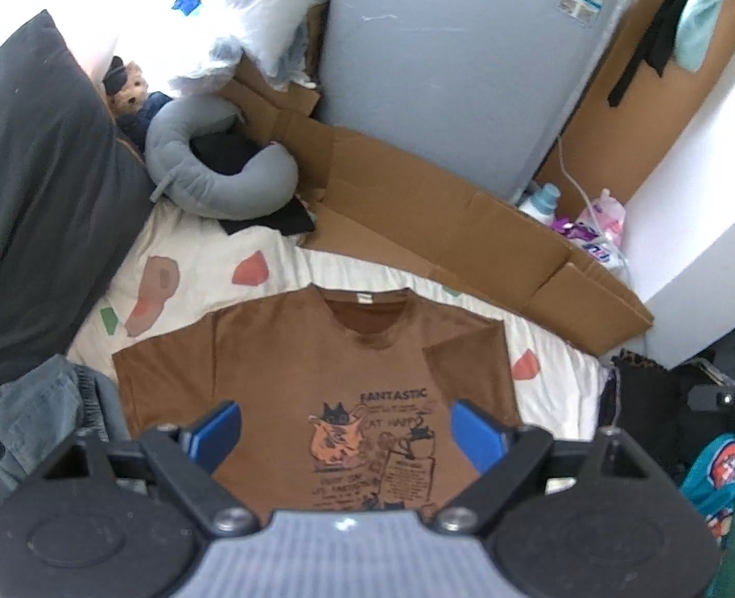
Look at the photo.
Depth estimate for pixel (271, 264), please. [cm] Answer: 65.2 centimeters
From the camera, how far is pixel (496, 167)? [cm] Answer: 63.1 centimeters
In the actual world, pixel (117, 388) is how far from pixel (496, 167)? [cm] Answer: 74.0 centimeters
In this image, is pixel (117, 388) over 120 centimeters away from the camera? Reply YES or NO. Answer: NO
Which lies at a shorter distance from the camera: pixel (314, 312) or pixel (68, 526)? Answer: Pixel (68, 526)
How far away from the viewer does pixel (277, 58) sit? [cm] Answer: 52.6 centimeters
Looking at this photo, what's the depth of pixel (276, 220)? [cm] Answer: 69.4 centimeters
